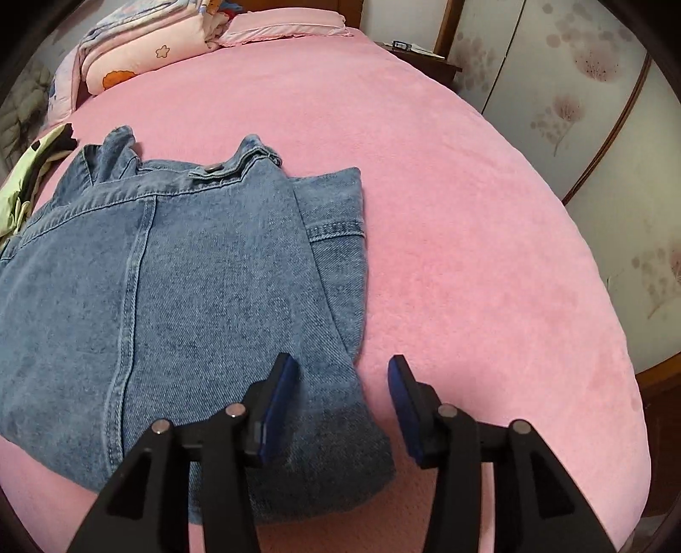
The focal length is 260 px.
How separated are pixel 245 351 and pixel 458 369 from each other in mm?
105

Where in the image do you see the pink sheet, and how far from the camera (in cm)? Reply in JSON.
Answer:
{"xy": [468, 255], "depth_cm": 15.4}

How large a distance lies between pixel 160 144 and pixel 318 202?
0.234m

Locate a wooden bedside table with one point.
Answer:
(420, 59)

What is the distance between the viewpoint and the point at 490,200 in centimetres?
19.1

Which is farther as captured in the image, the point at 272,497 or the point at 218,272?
the point at 218,272

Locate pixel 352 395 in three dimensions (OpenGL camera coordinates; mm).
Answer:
(5, -45, -108)

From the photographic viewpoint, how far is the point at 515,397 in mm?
109

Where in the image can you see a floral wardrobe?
[574, 106]

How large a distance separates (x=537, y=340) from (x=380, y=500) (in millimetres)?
129

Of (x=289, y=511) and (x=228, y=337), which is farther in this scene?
(x=228, y=337)

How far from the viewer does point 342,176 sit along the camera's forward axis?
173 millimetres

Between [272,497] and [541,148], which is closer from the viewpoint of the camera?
[272,497]

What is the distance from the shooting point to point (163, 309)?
4.94 inches

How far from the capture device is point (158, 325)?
12.1cm

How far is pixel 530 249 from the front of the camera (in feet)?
0.548

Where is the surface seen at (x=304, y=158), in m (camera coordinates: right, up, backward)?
(-0.030, 0.112, -0.197)

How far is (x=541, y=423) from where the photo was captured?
0.332ft

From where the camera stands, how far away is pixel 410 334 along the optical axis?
12.4cm

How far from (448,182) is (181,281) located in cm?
21.4
